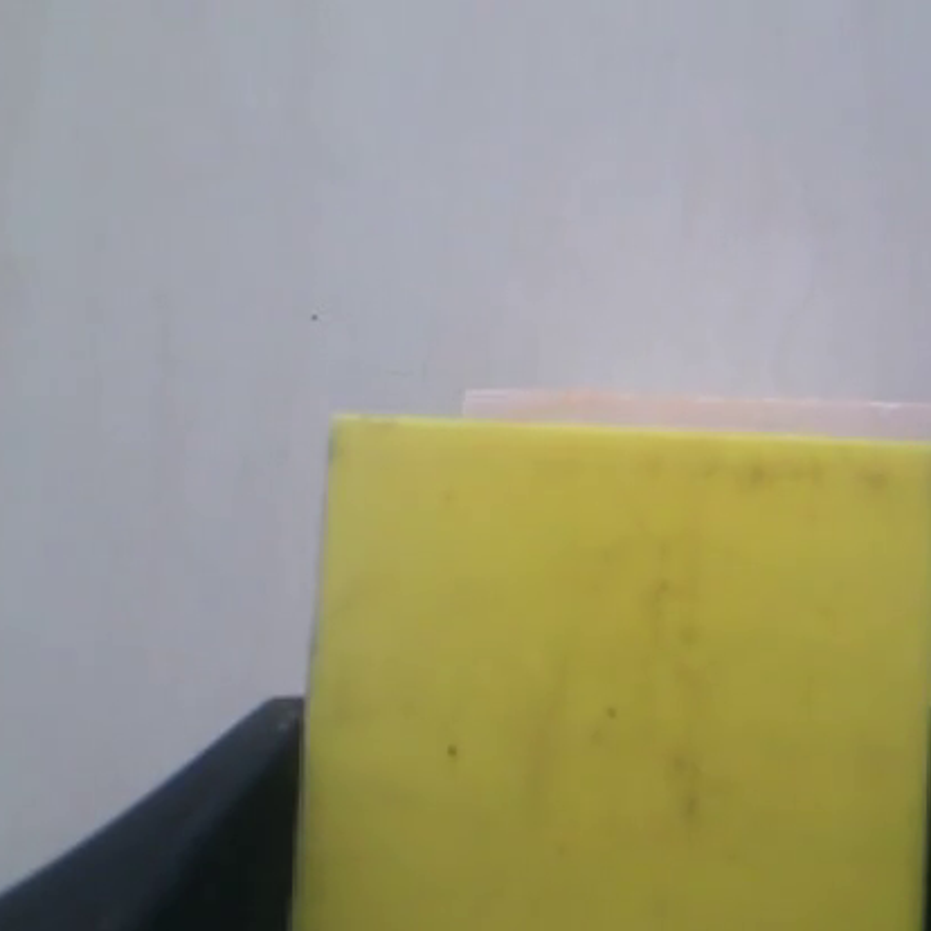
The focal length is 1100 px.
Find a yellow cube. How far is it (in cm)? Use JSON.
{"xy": [612, 788], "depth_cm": 9.6}
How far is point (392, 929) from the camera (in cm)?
9.6
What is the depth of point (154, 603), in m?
0.27
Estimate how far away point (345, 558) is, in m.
0.10
